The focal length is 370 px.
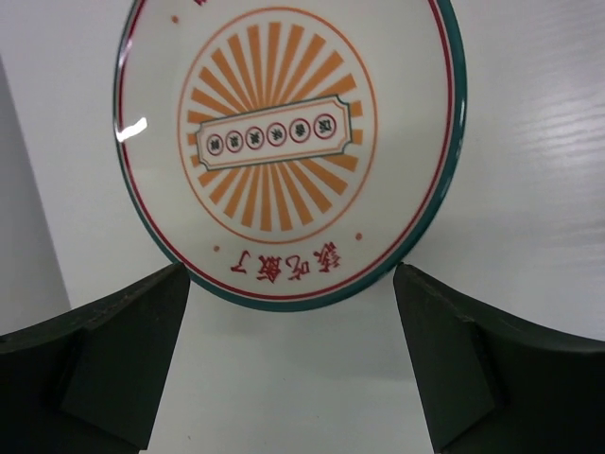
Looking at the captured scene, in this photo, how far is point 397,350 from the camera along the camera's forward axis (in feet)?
0.642

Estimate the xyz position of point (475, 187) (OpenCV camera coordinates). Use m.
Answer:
(0.076, -0.018, 0.166)

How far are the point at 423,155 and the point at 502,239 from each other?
0.052 m

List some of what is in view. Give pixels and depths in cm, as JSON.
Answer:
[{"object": "orange sunburst plate", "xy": [284, 142], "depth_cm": 19.8}]

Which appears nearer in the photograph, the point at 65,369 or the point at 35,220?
the point at 65,369

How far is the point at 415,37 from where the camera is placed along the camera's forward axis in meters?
0.158

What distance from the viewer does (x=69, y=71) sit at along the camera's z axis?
0.269m

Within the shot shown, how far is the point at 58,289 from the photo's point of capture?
32.9 centimetres

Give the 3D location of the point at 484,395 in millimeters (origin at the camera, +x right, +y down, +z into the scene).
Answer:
(37, 35, 76)

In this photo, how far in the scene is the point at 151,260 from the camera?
26.6cm

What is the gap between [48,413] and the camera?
0.226 feet

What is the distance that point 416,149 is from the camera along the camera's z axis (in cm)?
16.5

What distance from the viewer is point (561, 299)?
15.8 cm

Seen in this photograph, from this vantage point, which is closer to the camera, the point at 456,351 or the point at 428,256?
the point at 456,351

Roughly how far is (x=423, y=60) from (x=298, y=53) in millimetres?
63

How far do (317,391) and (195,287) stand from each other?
0.344ft

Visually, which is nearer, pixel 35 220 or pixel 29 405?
pixel 29 405
